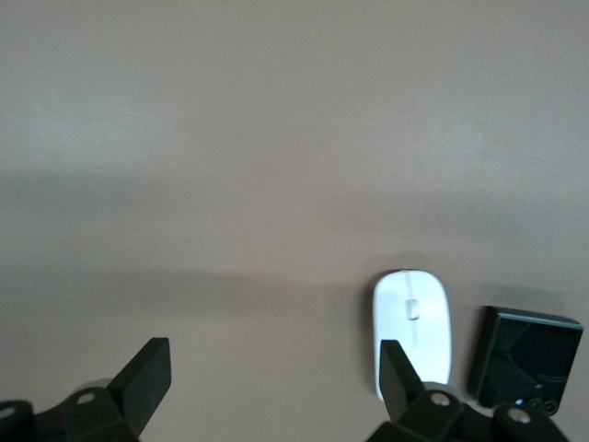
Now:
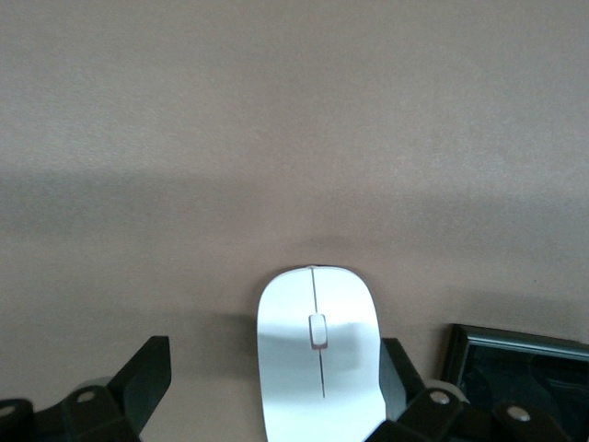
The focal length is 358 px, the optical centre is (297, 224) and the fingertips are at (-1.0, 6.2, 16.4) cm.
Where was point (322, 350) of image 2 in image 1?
[414, 321]
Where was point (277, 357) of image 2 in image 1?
[386, 325]
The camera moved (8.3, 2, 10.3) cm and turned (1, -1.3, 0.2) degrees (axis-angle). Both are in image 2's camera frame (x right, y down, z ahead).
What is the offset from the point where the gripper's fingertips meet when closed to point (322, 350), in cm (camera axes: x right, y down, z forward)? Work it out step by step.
Same point in image 1: (414, 321)
Lens distortion: small
Corrected for the turn = (414, 321) rotated by (-1, 1.3, -0.2) degrees = (424, 328)
Shift in x = 424 - 322 = 102 px
Pixels from centre = 424 - 297 = 127 px
Depth = (focal length × move right - pixels from centre × move ahead) / shift = (358 × 8.3 - 127 × 10.3) / 102 = (2971.4 - 1308.1) / 102 = 1663.3 / 102 = 16.3 cm
Right of the camera = (x - centre x) × depth / focal length = (322 - 297) × 16.3 / 358 = 1.1 cm
Down from the camera = (y - centre y) × depth / focal length = (350 - 224) × 16.3 / 358 = 5.7 cm
From the fingertips = (right, down, depth) - fingertips = (1.1, 5.7, 16.3) - (-1.0, 6.2, 16.4) = (2.1, -0.5, -0.1) cm
Would the fingertips close on that exact spot? maybe
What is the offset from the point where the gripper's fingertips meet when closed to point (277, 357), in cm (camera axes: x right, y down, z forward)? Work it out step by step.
Same point in image 1: (386, 325)
Lens distortion: small
Corrected for the turn = (386, 325) rotated by (-1, 1.3, -0.2) degrees = (396, 332)
Shift in x = 396 - 277 = 119 px
Pixels from centre = 396 - 297 = 99 px
Depth = (focal length × move right - pixels from centre × move ahead) / shift = (358 × 8.3 - 99 × 10.3) / 119 = (2971.4 - 1019.7) / 119 = 1951.7 / 119 = 16.4 cm
Right of the camera = (x - centre x) × depth / focal length = (277 - 297) × 16.4 / 358 = -0.9 cm
Down from the camera = (y - centre y) × depth / focal length = (357 - 224) × 16.4 / 358 = 6.1 cm
From the fingertips = (right, down, depth) - fingertips = (-0.9, 6.1, 16.4) - (-1.0, 6.2, 16.4) = (0.1, -0.1, 0.0) cm
Would the fingertips close on that exact spot? yes
